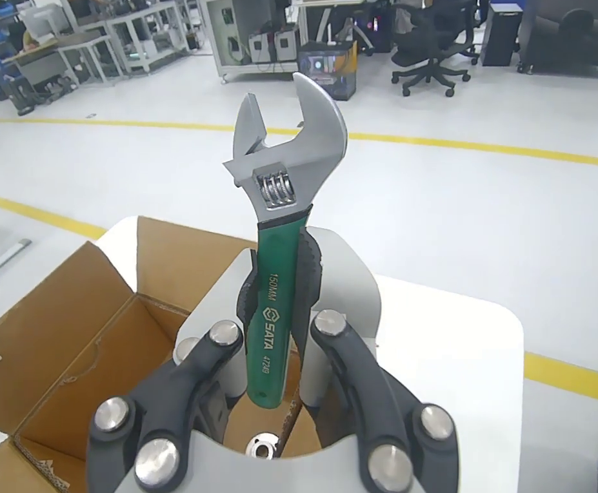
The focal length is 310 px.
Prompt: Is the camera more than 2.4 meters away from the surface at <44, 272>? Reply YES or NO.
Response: NO

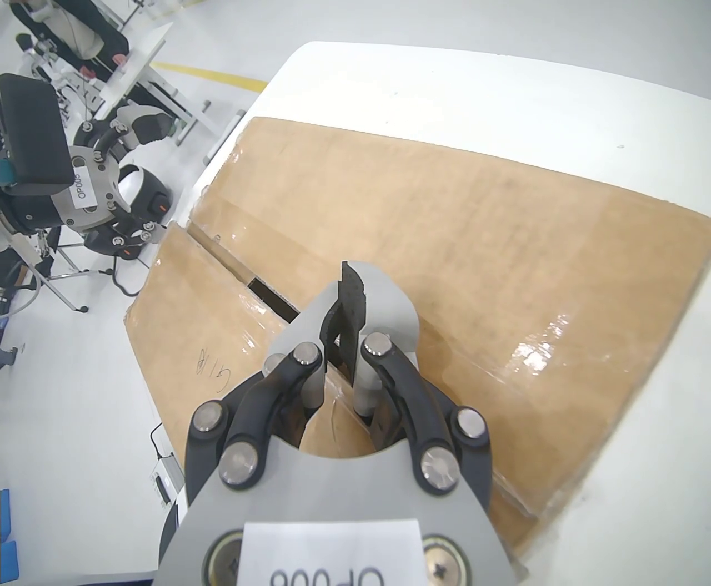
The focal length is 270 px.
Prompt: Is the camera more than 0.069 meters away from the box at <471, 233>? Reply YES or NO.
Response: YES

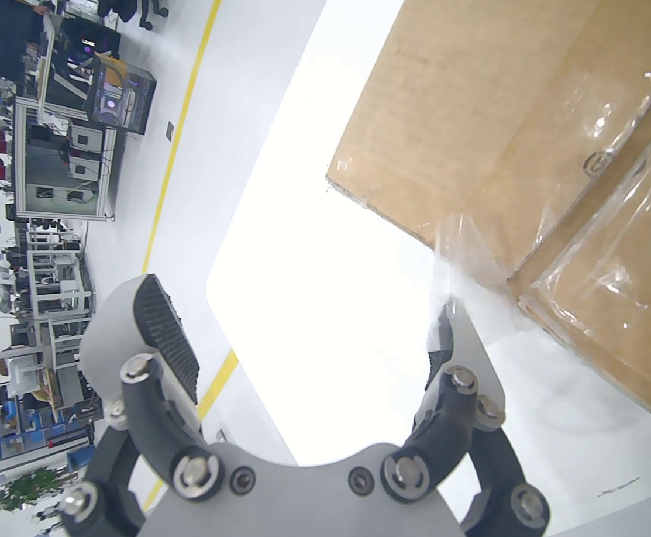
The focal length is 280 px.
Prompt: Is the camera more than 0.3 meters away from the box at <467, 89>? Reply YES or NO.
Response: NO

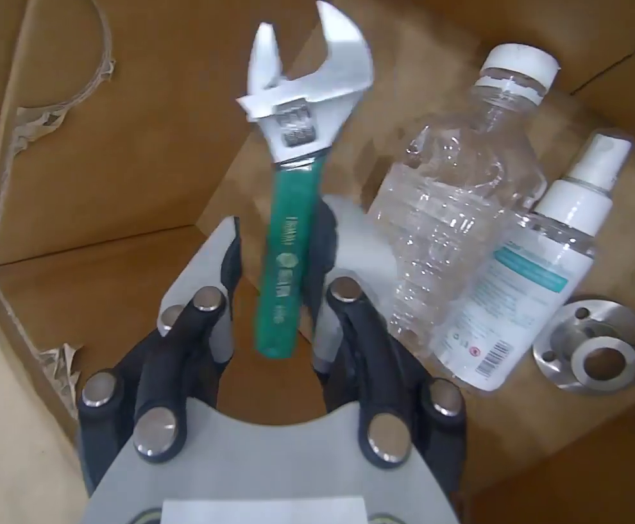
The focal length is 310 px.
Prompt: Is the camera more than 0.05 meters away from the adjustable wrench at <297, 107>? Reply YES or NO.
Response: YES

